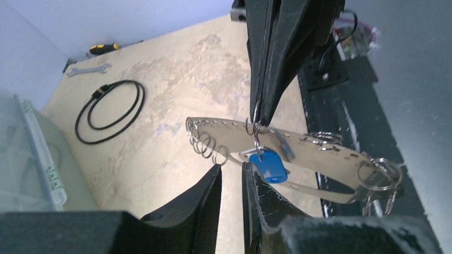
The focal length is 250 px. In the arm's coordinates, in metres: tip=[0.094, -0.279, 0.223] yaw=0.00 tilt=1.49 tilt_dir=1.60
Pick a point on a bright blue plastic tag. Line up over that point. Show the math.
Bright blue plastic tag: at (270, 165)
Where the gripper would land: (296, 240)
Offset right in the image ~ 0.017 m (measured parallel to the ground, though from here the point appears left of the landing spot)
Offset up in the image ~ 0.009 m
Image right, in the arm's axes = (cos(yaw), sin(yaw)) = (cos(0.00), sin(0.00)) = (1.000, 0.000)
Image up, in the arm's axes = (-sin(yaw), cos(yaw)) = (0.000, 1.000)
Move = offset right * image right + offset up * image up = 0.017 * (1.000, 0.000) + 0.009 * (0.000, 1.000) = (0.017, 0.009) m
New position = tip + move = (0.094, -0.279) + (0.017, 0.009) = (0.111, -0.270) m
Distance to move = sqrt(0.017**2 + 0.009**2) = 0.019 m
Lined up to begin with (within 0.02 m)? 0.019 < 0.02, so yes
